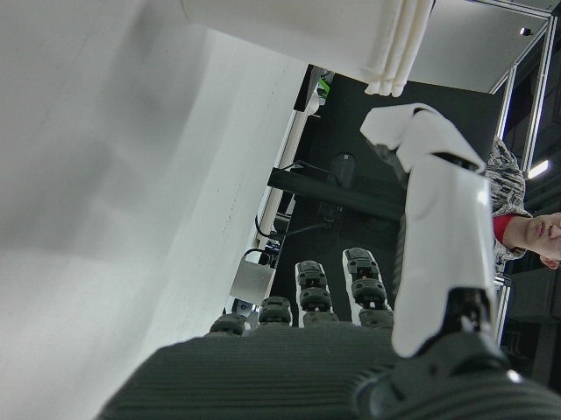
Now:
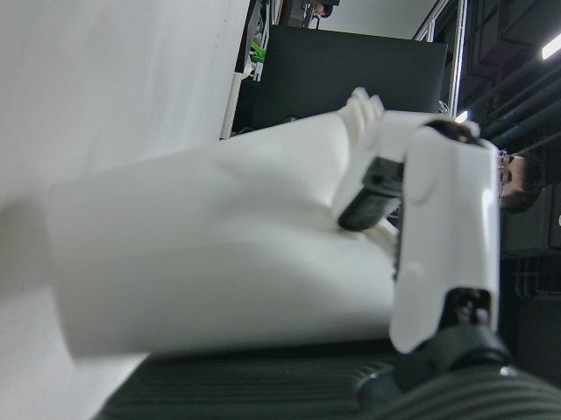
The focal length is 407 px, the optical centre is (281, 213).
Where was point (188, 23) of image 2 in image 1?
[247, 76]
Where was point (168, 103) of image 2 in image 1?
[223, 138]
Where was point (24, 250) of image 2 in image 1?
[102, 233]
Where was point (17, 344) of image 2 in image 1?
[88, 297]
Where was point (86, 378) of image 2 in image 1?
[131, 343]
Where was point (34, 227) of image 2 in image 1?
[110, 219]
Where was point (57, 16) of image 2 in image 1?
[143, 82]
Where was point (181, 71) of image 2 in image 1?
[236, 113]
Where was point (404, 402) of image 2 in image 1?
on the gripper
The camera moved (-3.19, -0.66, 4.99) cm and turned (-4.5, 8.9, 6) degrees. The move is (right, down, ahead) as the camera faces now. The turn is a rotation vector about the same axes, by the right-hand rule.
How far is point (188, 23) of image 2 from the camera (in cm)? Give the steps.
In image 1: (247, 76)
Lens distortion: small
Without the rotation = (247, 76) rotated by (4.5, -8.9, -6) degrees = (163, 43)
Shift in x = 163 - 188 = -25 px
Pixels from centre = 163 - 281 = -118 px
Depth = (focal length · move right - pixels from centre · move ahead) / shift = (407 · (-3.19) - (-118) · 4.99) / (-25) = (-1298.33 - (-588.82)) / (-25) = -709.51 / (-25) = 28.4 cm
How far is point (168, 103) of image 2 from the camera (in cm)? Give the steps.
In image 1: (223, 138)
Lens distortion: small
Without the rotation = (223, 138) rotated by (4.5, -8.9, -6) degrees = (145, 111)
Shift in x = 145 - 168 = -23 px
Pixels from centre = 145 - 281 = -136 px
Depth = (focal length · move right - pixels from centre · move ahead) / shift = (407 · (-3.19) - (-136) · 4.99) / (-23) = (-1298.33 - (-678.64)) / (-23) = -619.69 / (-23) = 26.9 cm
